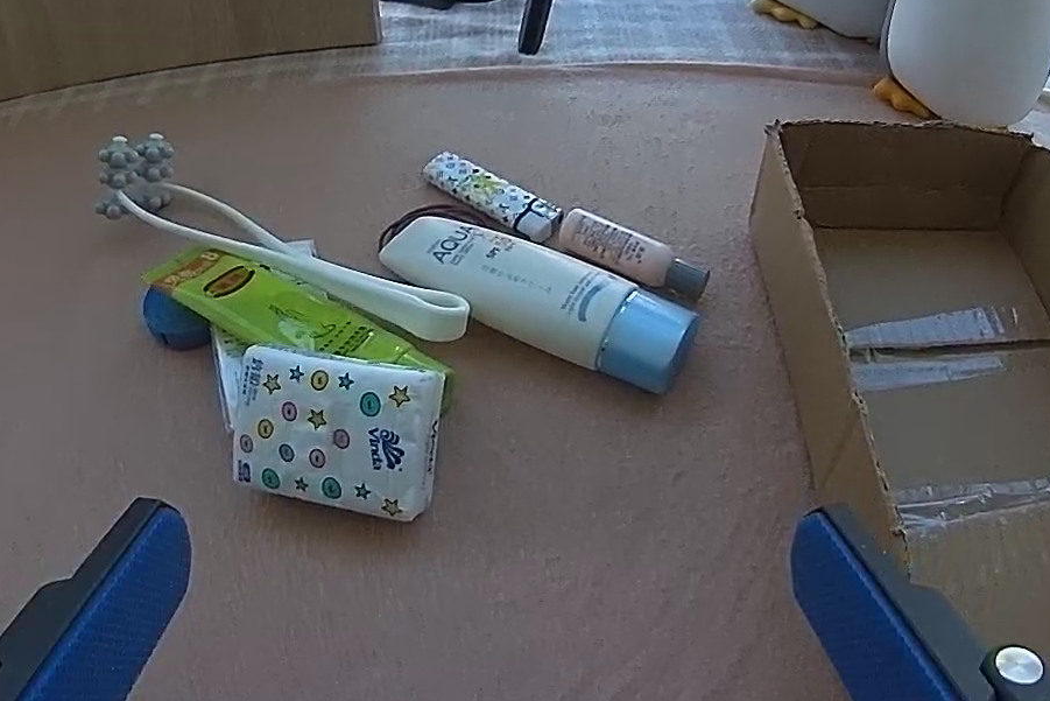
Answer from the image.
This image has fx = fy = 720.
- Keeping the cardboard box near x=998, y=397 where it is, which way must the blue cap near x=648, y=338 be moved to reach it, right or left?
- Right
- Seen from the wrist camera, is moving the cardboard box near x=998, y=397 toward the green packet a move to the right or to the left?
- Left
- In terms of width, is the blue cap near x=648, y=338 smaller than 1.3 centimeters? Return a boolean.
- False
